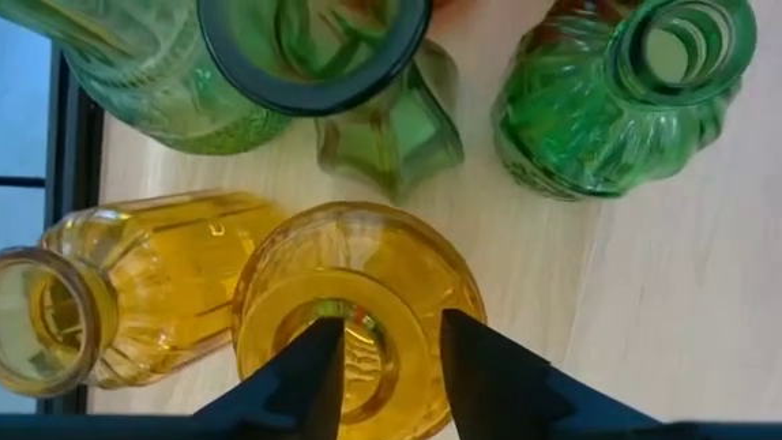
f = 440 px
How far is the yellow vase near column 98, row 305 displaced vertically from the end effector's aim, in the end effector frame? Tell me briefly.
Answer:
Target offset 0.007 meters up.
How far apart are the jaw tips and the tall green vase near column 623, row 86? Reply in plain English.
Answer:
Around 0.083 meters to the tall green vase near column 623, row 86.
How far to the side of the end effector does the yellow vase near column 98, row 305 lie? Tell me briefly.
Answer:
Roughly 0.070 meters to the left.
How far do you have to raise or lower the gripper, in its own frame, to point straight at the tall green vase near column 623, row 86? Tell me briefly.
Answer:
It's 0.056 meters up.
